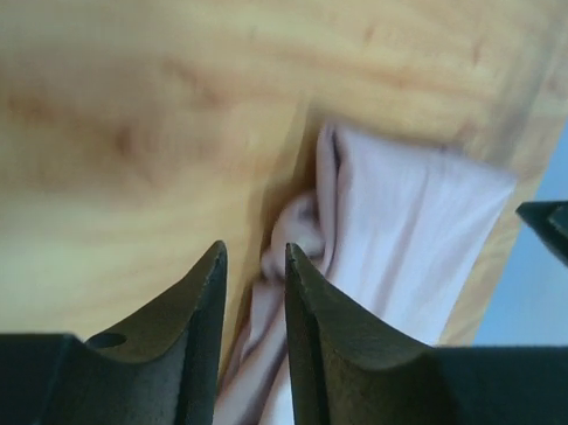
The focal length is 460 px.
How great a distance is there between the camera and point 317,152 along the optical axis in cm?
24.0

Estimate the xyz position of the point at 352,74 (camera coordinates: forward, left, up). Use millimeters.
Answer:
(237, -36, 72)

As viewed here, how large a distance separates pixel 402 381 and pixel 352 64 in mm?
215

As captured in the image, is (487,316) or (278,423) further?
(487,316)

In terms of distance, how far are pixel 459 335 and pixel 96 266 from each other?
65.3 cm

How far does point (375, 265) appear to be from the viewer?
0.288 metres

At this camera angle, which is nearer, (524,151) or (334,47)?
(334,47)

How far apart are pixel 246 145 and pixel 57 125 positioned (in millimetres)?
84

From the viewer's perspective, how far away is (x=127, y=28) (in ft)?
0.452

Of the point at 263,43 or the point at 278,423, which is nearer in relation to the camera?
the point at 263,43

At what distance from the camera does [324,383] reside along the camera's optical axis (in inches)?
2.50

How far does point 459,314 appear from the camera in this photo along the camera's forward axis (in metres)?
0.652

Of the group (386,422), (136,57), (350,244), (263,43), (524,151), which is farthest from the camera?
(524,151)

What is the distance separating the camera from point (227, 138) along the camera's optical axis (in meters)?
0.188

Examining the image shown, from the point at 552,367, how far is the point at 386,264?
0.888 feet

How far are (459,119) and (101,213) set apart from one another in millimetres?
307

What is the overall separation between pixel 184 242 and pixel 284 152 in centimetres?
6.6

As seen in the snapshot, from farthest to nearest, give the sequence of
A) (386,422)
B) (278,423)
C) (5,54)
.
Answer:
(278,423) → (5,54) → (386,422)

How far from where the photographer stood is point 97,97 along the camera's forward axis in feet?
0.458

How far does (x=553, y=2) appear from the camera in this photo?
17.07 inches

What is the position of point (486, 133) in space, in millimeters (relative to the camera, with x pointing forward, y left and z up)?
(435, -190, 74)

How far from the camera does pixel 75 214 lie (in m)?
0.150

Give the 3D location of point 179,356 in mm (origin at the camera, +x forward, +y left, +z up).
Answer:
(65, 15, -21)
